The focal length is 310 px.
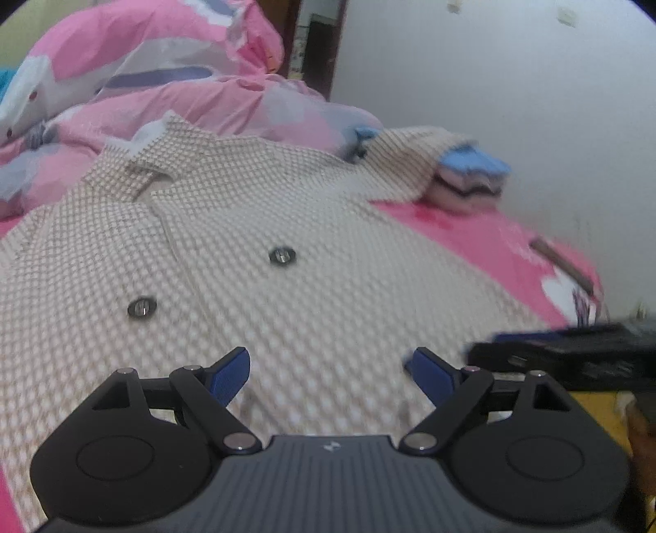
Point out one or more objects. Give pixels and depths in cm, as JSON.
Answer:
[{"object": "beige-and-white checked knit cardigan", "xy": [254, 213], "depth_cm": 37.4}, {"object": "rumpled pink duvet", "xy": [144, 74], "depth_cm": 43.0}, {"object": "white wall", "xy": [513, 82], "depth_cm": 93.4}]

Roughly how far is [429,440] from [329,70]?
7.568 ft

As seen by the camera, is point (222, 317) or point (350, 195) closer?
point (222, 317)

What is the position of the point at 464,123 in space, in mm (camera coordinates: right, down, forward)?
(629, -746, 1209)

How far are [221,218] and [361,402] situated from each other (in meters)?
0.276

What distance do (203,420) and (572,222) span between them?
1380 millimetres

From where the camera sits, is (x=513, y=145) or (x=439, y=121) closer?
(x=513, y=145)

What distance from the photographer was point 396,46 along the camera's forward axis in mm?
1306

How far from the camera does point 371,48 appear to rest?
144.3 centimetres

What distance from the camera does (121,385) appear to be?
0.079 metres

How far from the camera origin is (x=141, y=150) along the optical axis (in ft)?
1.253

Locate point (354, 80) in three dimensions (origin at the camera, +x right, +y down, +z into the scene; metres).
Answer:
(0.152, -1.273, 1.648)

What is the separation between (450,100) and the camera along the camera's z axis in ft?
3.988

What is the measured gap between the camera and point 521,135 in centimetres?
101.3

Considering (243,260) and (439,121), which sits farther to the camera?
(439,121)

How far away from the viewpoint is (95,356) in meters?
0.174

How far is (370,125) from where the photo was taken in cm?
67.6

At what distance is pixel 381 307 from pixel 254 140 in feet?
1.283
